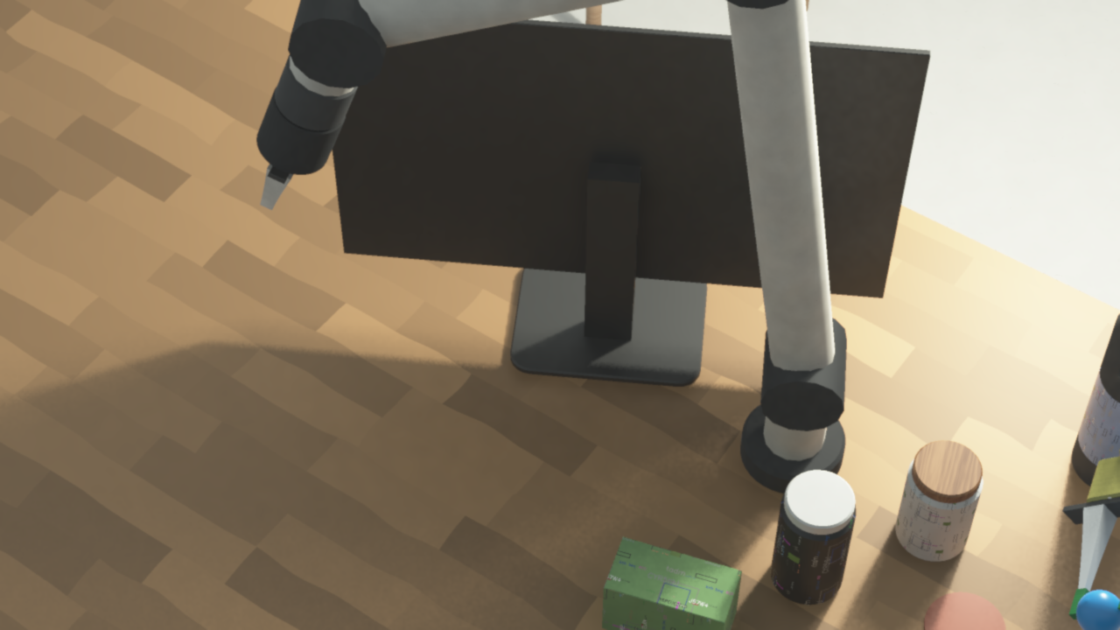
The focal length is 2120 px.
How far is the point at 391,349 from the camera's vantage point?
8.051ft

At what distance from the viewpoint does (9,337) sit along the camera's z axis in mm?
2463

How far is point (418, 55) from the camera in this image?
2165 mm

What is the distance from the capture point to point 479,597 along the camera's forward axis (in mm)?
2247

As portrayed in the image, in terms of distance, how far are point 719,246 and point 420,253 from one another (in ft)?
1.119

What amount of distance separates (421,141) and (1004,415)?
0.729 metres

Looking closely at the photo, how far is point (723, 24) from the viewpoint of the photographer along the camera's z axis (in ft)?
12.358

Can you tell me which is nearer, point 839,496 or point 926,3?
point 839,496

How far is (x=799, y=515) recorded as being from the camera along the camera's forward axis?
2.135 m

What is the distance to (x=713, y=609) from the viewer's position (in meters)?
2.145

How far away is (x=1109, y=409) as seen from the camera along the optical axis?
2.237 meters

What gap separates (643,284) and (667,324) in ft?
0.212

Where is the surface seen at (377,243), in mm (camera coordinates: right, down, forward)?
(-207, -81, 2404)

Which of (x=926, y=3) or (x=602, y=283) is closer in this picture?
(x=602, y=283)

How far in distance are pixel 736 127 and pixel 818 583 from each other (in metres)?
0.480

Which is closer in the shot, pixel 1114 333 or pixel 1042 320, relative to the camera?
pixel 1114 333

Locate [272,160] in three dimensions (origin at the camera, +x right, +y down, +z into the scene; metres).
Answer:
(-0.276, -0.148, 2.040)
